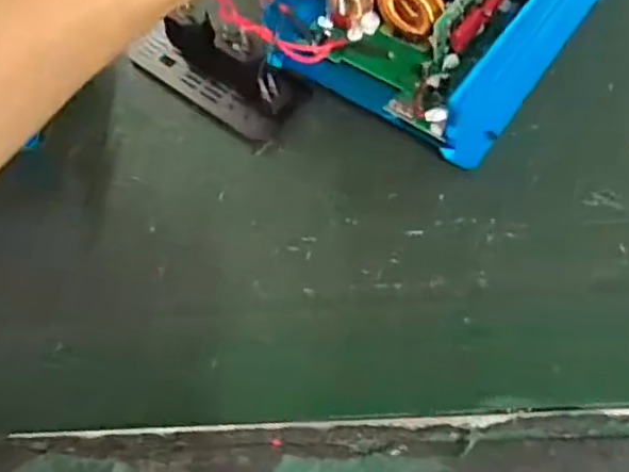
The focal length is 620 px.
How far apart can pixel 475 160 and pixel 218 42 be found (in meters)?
0.186

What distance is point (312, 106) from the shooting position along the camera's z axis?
0.410 meters

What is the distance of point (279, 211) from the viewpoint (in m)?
0.389

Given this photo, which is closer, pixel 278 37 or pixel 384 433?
pixel 384 433

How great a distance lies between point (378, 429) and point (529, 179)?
17.5 centimetres

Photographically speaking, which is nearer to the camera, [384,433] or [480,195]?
[384,433]

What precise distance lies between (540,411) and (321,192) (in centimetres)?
17.9

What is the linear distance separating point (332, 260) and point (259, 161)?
84mm

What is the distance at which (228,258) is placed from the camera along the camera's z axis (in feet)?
1.257

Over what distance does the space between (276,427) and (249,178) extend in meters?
0.152

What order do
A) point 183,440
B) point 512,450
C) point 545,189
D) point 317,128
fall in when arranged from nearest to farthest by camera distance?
1. point 512,450
2. point 183,440
3. point 545,189
4. point 317,128

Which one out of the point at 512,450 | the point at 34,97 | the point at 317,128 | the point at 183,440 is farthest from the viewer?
the point at 317,128

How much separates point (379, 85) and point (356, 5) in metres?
0.056

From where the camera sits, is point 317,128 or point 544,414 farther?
point 317,128

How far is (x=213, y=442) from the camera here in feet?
1.066

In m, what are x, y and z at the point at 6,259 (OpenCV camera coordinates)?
(-0.203, 0.013, 0.443)

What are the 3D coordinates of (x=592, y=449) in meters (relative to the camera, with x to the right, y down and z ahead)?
(0.129, 0.098, 0.290)

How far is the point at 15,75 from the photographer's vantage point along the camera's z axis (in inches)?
8.74

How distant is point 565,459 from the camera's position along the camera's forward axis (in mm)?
290

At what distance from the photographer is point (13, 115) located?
0.748ft

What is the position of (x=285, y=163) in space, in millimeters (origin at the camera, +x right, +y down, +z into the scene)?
(-18, -48, 404)

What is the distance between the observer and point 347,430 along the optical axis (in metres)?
0.318

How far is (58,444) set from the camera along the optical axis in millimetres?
338
